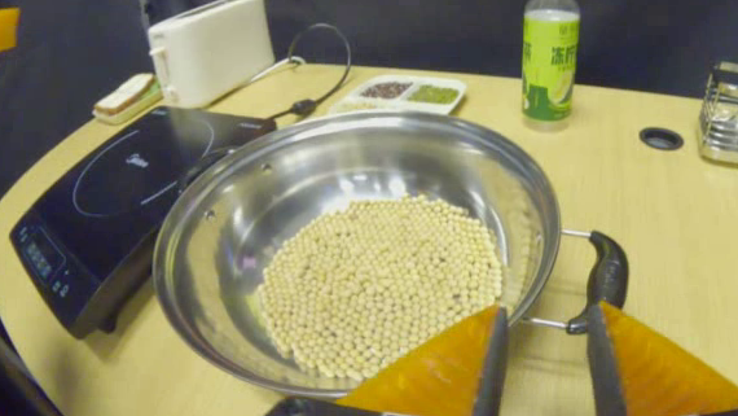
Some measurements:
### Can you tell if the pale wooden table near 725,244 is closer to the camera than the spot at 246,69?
Yes

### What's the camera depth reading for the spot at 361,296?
28.0 centimeters, roughly.

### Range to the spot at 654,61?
Close to 56.1 centimeters.

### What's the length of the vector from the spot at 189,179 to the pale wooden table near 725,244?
It's about 48.7 centimeters.

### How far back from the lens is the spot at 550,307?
Roughly 25.8 centimeters.

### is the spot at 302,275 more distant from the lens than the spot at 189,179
No

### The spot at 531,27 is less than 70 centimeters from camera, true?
Yes

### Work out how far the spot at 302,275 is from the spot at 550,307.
Approximately 17.7 centimeters.

